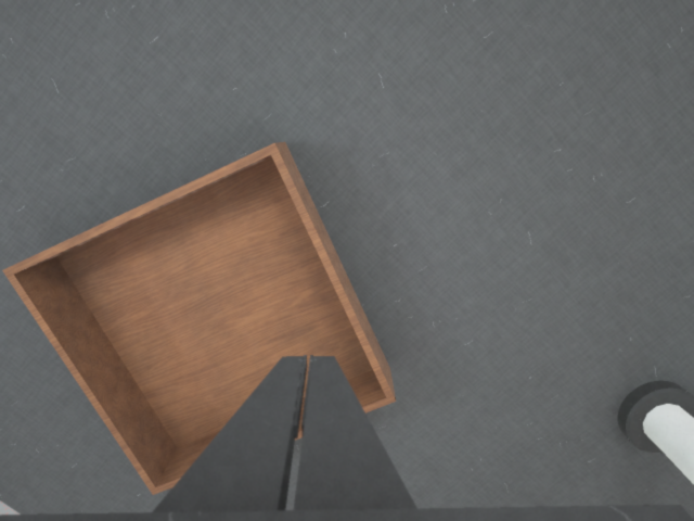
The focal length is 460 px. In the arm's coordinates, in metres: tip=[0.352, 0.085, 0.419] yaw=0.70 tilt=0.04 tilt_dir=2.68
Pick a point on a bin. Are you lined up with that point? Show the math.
Bin: pixel (200, 308)
Spot straight below the gripper: (337, 197)
Gap right in the image ≈ -0.159 m
Gap up in the image ≈ -0.125 m
Image right, in the arm's axes = (cos(yaw), sin(yaw)) = (cos(0.70), sin(0.70)) = (0.765, 0.644)
Image up, in the arm's axes = (-sin(yaw), cos(yaw)) = (-0.644, 0.765)
Move = gap right · image right + gap up · image up = -0.159 · (0.765, 0.644) + (-0.125) · (-0.644, 0.765) = (-0.041, -0.198) m
New position = tip + move = (0.352, 0.085) + (-0.041, -0.198) = (0.311, -0.113) m
Distance to move = √((-0.041)² + (-0.198)²) = 0.202 m
Lined up (within 0.02 m)? 0.202 ≥ 0.02, so no
